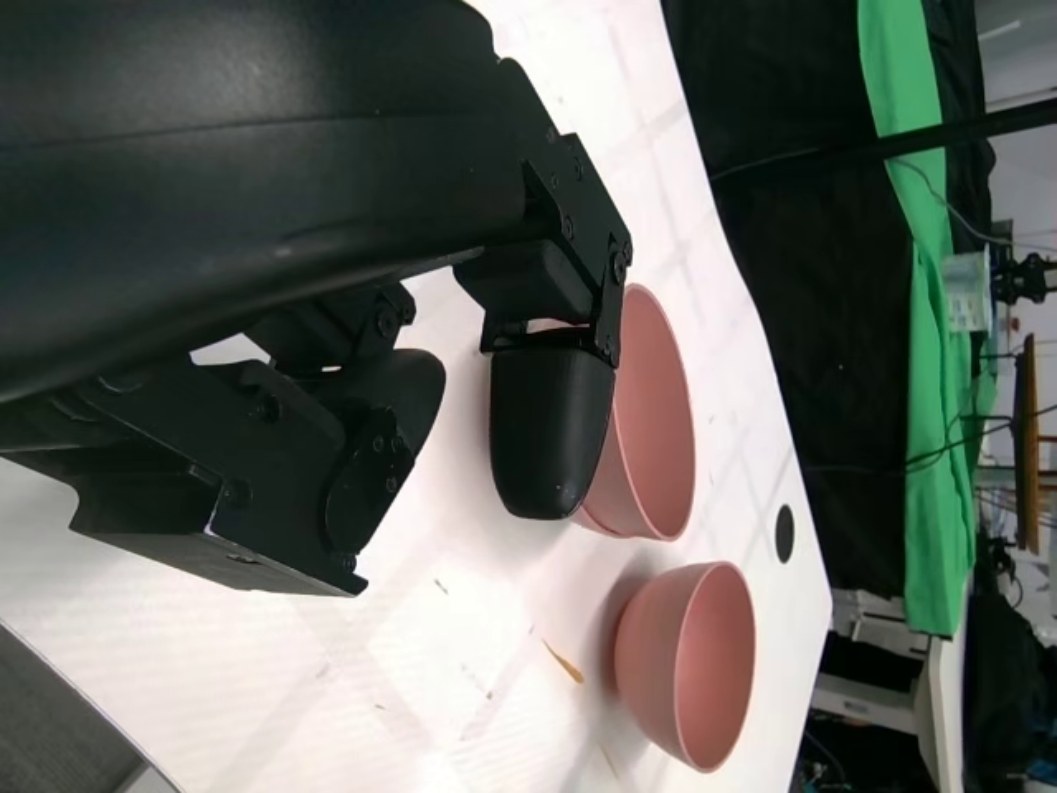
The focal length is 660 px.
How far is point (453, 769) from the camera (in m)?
0.288
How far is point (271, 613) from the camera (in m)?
0.224
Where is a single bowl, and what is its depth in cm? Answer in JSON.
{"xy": [694, 663], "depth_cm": 43.7}
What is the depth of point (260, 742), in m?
0.218
